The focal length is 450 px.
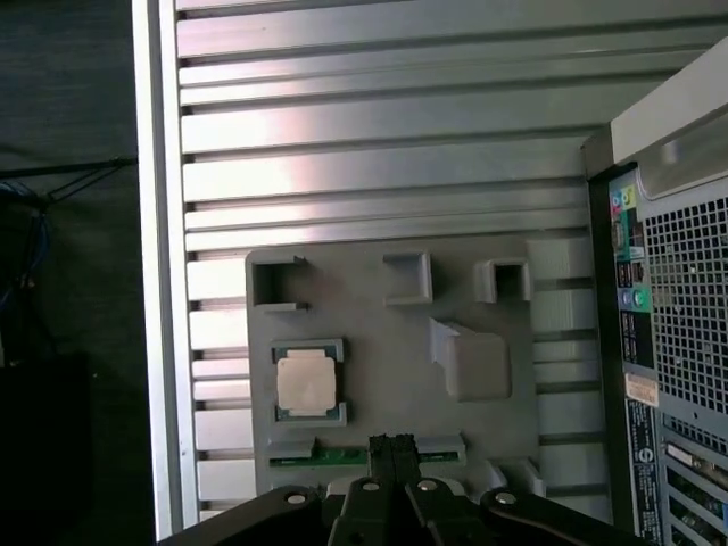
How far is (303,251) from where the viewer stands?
0.354 meters

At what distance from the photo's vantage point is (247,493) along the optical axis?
354 millimetres

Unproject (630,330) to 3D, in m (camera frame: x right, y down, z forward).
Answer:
(0.188, 0.037, 0.313)

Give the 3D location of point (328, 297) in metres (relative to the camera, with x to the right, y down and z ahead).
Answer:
(-0.026, 0.015, 0.350)

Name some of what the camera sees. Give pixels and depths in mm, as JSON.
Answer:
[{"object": "cpu", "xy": [308, 379], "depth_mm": 333}, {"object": "holder block", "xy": [375, 342], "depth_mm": 348}]

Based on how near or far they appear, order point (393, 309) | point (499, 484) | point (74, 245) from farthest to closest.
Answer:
point (74, 245), point (393, 309), point (499, 484)

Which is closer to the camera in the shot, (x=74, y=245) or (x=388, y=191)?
(x=388, y=191)

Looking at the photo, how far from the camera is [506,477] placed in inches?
12.89

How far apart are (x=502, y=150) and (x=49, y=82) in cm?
143.0

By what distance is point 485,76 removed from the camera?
1.164 feet

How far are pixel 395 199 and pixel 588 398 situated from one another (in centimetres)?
21.4

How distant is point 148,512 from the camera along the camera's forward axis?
1.191 meters

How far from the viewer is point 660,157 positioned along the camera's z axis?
27.1 centimetres

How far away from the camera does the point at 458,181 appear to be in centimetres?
35.4

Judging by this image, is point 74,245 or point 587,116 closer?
point 587,116

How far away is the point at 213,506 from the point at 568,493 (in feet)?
0.911

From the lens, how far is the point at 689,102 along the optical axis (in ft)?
0.722

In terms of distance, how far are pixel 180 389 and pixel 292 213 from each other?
6.60 inches
